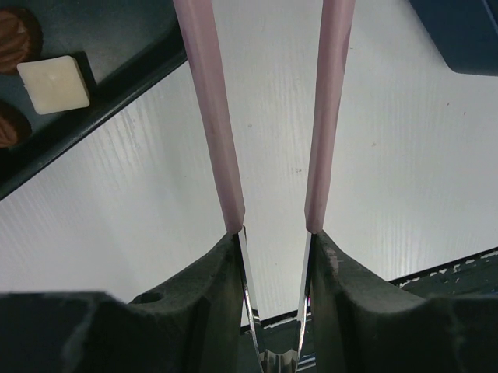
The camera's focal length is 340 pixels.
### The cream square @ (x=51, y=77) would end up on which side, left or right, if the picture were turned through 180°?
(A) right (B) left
(A) right

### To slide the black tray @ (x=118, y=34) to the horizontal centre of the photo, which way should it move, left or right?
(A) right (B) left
(A) right

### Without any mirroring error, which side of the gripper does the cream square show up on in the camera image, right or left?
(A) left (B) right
(A) left

